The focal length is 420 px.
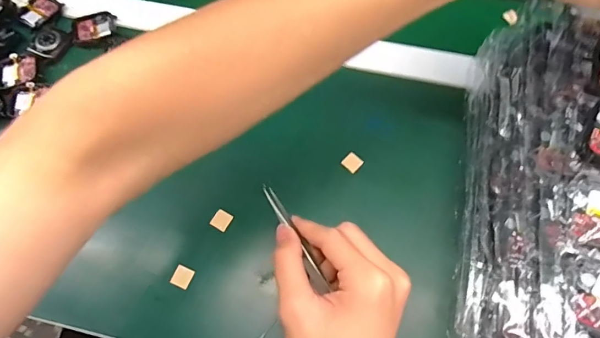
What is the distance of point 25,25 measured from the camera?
1.490 feet

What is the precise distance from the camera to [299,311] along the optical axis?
273 mm

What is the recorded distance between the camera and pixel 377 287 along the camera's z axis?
0.851ft

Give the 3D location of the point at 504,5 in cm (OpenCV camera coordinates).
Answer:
(18.5, -14.8, 37.8)

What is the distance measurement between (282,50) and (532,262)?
0.211m

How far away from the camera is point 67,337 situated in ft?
1.668

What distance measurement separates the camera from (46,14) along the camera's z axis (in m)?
0.463

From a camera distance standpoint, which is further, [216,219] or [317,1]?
[216,219]

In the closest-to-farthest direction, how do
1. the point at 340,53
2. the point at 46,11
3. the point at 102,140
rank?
the point at 102,140 < the point at 340,53 < the point at 46,11

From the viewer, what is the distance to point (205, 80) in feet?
0.668

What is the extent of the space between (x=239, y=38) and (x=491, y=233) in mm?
232

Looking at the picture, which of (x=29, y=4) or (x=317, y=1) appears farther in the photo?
(x=29, y=4)

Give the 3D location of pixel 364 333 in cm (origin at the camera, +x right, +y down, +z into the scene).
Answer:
(4.0, 10.2, 25.9)

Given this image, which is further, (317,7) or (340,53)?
(340,53)

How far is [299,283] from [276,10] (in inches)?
6.75

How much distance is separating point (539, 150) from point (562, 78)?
2.41 inches

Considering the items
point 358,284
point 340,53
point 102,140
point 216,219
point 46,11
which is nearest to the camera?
point 102,140

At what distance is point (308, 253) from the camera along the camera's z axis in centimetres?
31.8

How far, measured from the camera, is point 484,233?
318mm

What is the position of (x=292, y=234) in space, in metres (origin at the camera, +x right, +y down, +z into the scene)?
(-0.006, 0.049, 0.312)

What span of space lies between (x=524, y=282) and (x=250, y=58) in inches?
8.81

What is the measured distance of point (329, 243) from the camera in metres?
0.284
